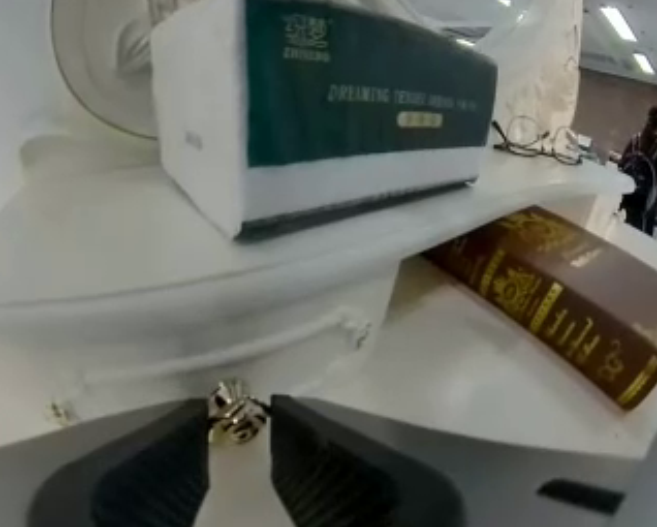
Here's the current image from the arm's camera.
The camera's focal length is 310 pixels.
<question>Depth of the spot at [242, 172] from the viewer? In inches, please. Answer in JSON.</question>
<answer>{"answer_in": 3.3}</answer>
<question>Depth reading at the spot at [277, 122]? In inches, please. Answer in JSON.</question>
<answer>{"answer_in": 3.3}</answer>
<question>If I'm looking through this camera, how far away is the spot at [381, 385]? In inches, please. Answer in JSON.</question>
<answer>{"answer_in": 7.1}</answer>
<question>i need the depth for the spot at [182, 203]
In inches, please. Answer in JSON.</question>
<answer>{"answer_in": 4.8}</answer>
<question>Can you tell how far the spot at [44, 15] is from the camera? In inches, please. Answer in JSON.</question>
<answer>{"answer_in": 4.3}</answer>
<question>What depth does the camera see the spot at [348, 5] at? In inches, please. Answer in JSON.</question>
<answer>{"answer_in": 3.3}</answer>
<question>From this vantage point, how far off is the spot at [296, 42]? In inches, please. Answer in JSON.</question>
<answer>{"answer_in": 3.0}</answer>
